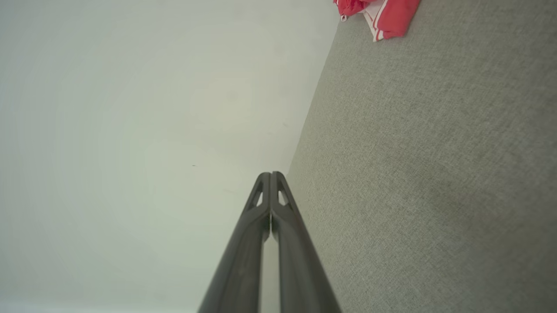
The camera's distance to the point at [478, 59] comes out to 0.129 m.
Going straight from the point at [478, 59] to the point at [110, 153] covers 0.782 m.
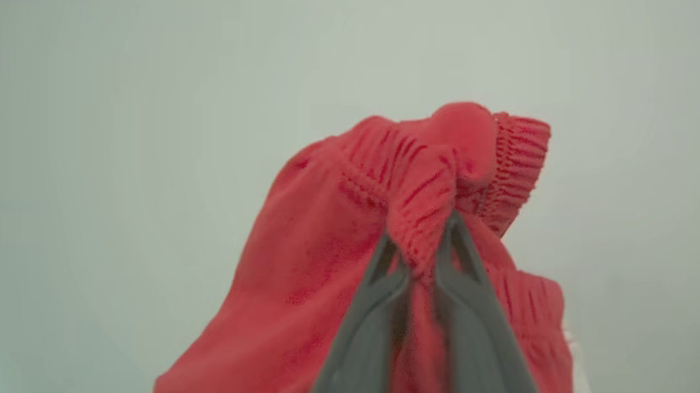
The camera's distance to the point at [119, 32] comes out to 0.494 m.
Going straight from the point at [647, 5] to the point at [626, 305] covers 0.289 m.
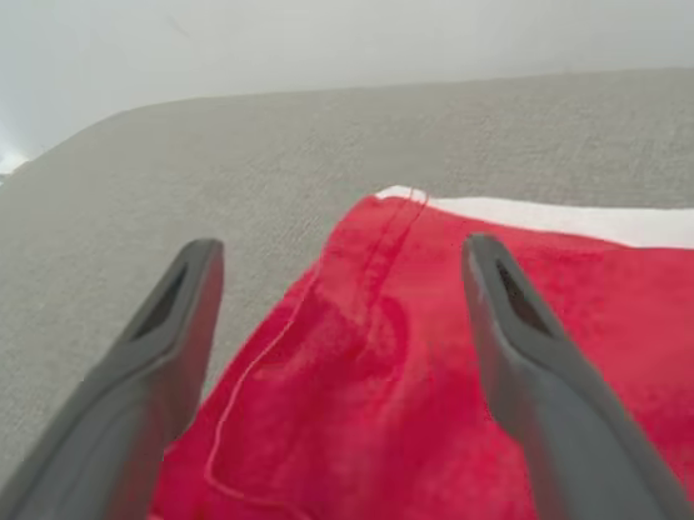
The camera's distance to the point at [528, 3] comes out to 0.507 m.
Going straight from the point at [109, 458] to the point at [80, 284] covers 0.336 m.
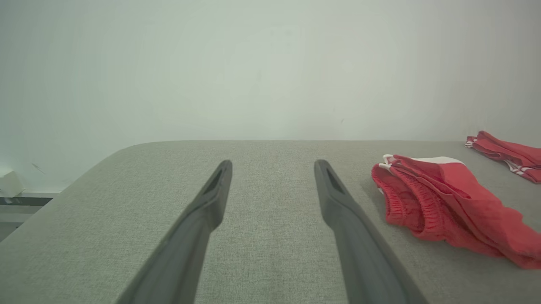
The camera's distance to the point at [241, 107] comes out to 0.626 m.
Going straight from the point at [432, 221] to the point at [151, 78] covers 0.701 m.
